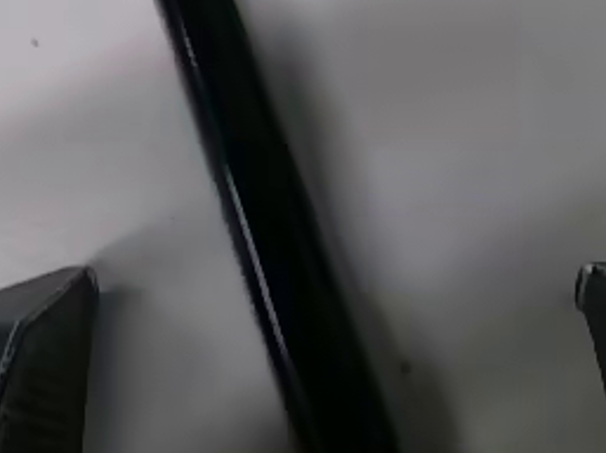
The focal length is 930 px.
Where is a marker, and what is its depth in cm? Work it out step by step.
Position in the image: (274, 279)
Edges: (269, 356), (355, 324)
Size in the image = sqrt((355 - 269)^2 + (356 - 324)^2) = 92 px
Actual size ≈ 1.0 cm
Depth = focal length * actual size / size in the image = 930 * 1.0 / 92 = 10.1 cm
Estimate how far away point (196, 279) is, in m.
0.113
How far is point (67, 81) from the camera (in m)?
0.122
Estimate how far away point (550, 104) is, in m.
0.121
